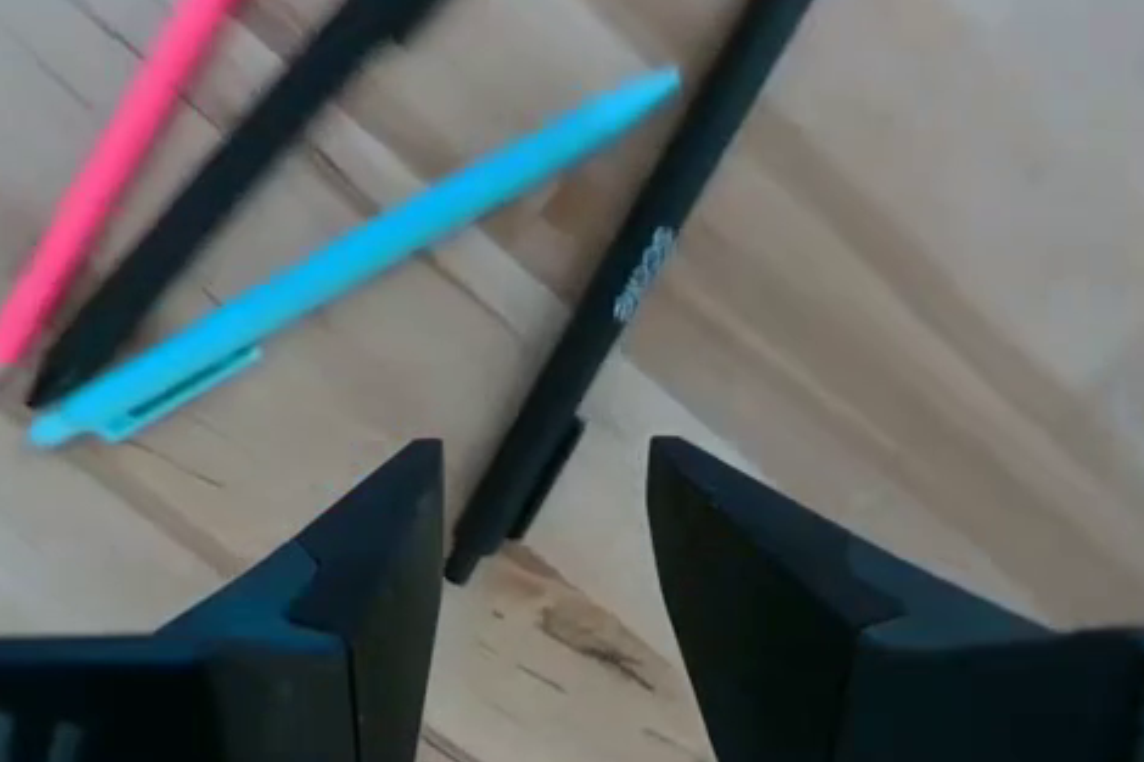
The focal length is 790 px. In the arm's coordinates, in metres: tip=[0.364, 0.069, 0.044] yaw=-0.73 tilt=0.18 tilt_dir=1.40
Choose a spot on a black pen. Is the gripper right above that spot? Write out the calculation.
Black pen: pixel (641, 269)
Going straight down, the gripper lands at: (560, 380)
Gap right in the image ≈ 0.015 m
Gap up in the image ≈ 0.023 m
Image right, in the arm's axes = (cos(yaw), sin(yaw)) = (cos(-0.73), sin(-0.73)) = (0.745, -0.667)
Image up, in the arm's axes = (-sin(yaw), cos(yaw)) = (0.667, 0.745)
Move = gap right × image right + gap up × image up = 0.015 × (0.745, -0.667) + 0.023 × (0.667, 0.745) = (0.027, 0.007) m
Goal = tip + move = (0.364, 0.069) + (0.027, 0.007) = (0.391, 0.076) m
Distance to move = √(0.027² + 0.007²) = 0.028 m
Lined up (within 0.02 m)? 0.028 ≥ 0.02, so no
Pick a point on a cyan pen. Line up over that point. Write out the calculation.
Cyan pen: pixel (356, 261)
Going straight down, the gripper lands at: (560, 380)
Gap right in the image ≈ -0.041 m
Gap up in the image ≈ 0.024 m
Image right, in the arm's axes = (cos(yaw), sin(yaw)) = (cos(-0.73), sin(-0.73)) = (0.745, -0.667)
Image up, in the arm's axes = (-sin(yaw), cos(yaw)) = (0.667, 0.745)
Move = gap right × image right + gap up × image up = -0.041 × (0.745, -0.667) + 0.024 × (0.667, 0.745) = (-0.015, 0.045) m
Goal = tip + move = (0.364, 0.069) + (-0.015, 0.045) = (0.349, 0.114) m
Distance to move = √((-0.015)² + 0.045²) = 0.047 m
Lined up to begin with (within 0.02 m)? 0.047 ≥ 0.02, so no
